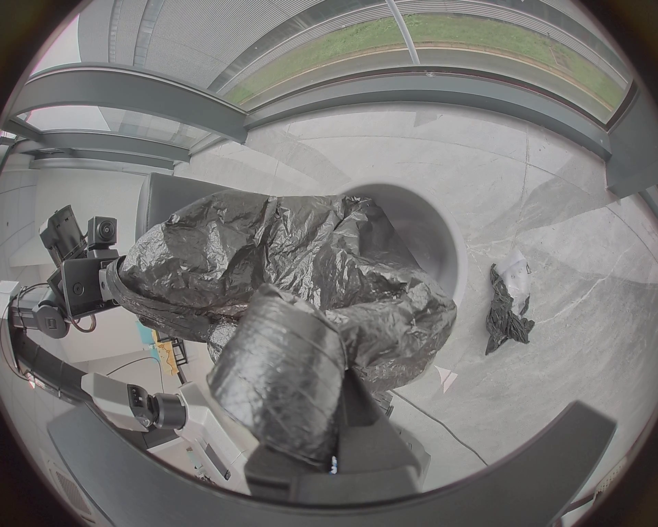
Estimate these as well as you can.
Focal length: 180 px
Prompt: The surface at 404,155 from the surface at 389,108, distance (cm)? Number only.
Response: 15.5

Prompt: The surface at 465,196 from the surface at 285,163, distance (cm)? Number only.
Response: 57.9

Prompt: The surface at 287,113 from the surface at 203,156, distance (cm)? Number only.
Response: 112.6

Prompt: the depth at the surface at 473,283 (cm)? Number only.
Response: 31.6

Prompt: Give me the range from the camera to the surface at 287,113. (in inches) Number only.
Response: 21.4

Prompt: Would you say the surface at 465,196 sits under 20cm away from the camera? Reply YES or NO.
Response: NO.

